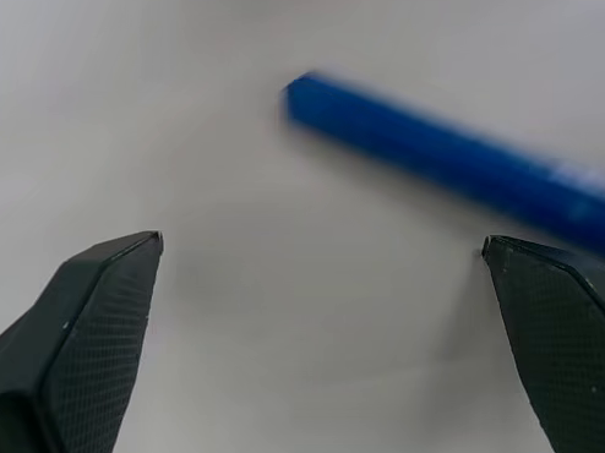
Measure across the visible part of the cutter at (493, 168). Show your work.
Actual span ≈ 1.3 cm
Endpoints: (480, 201), (503, 145)
Span in the image = √((503 − 480)² + (201 − 145)²) = 61 px
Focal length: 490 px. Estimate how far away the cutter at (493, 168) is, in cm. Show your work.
Distance = focal length × actual span ÷ span in the image = 490 × 1.3 ÷ 61 = 10.4 cm
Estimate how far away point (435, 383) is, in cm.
9.3
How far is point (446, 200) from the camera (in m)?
0.105
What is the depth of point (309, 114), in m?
0.110
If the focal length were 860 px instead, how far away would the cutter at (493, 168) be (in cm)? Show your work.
Distance = focal length × actual span ÷ span in the image = 860 × 1.3 ÷ 61 = 18.3 cm
